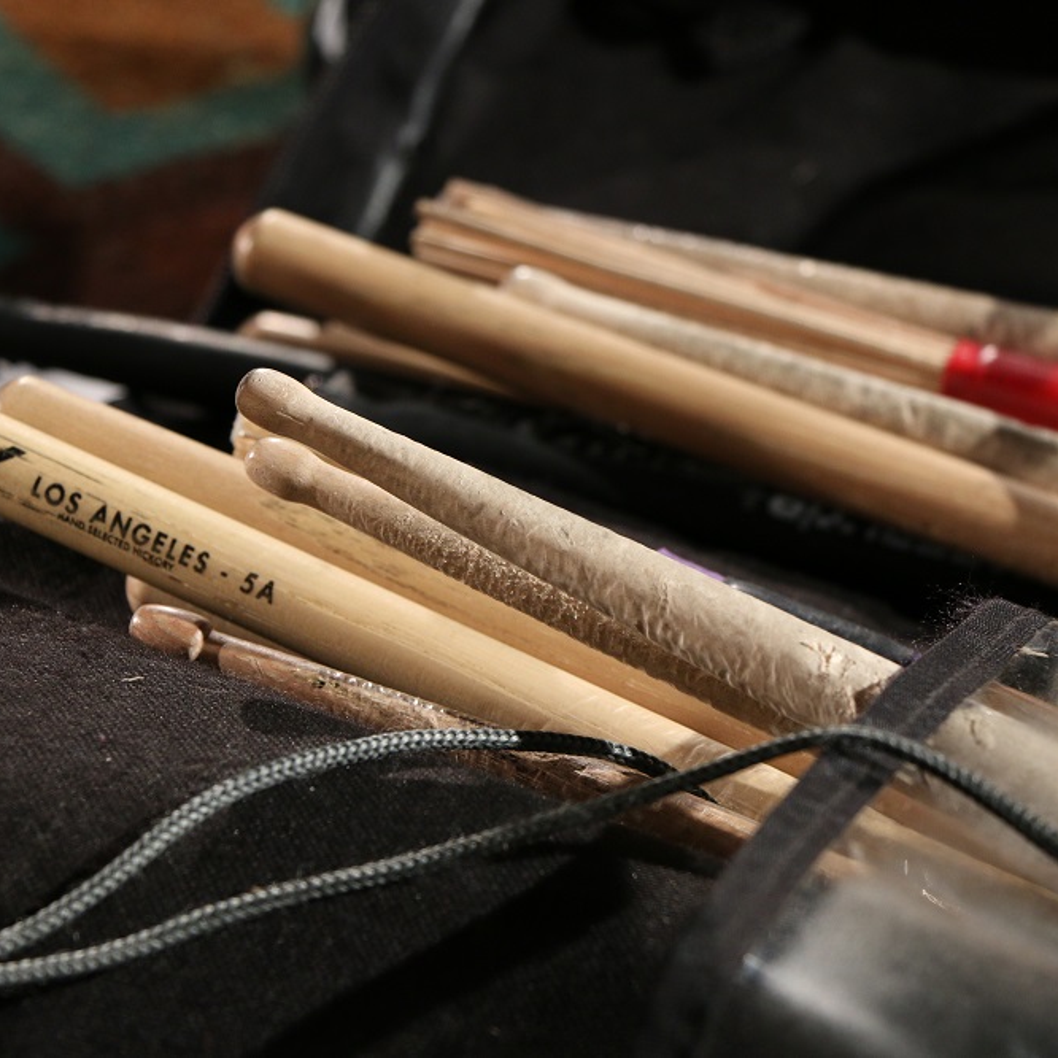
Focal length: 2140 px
- the black fabric strap at (823, 818) distance from lens (m): 0.320
- the thin wooden rod at (355, 550) z distance from camera (m): 0.387
